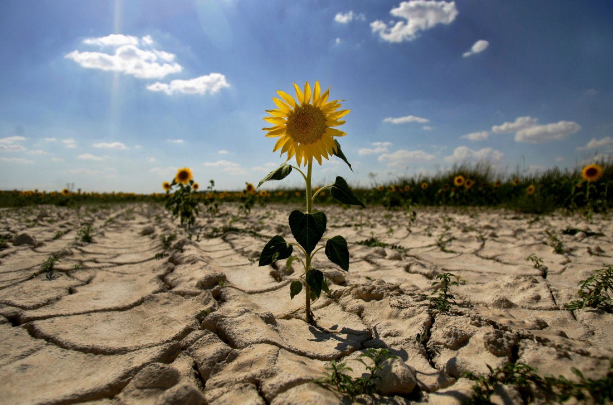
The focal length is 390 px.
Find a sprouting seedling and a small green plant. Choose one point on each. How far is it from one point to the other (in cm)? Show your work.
Sprouting seedling: pixel (443, 291), depth ≈ 87.3 cm
Small green plant: pixel (358, 382), depth ≈ 57.7 cm
Difference in the image plane ≈ 24.2 cm
Depth difference = 87.3 − 57.7 = 29.6 cm
Straight-line distance = √(difference in the image plane² + depth difference²) = √(24.2² + 29.6²) = 38.2 cm
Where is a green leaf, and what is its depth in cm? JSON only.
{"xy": [307, 228], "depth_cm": 70.9}
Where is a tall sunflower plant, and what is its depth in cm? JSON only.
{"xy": [306, 147], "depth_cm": 79.3}
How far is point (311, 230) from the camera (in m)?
0.71
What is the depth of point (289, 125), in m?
0.79
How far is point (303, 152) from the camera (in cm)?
80.2
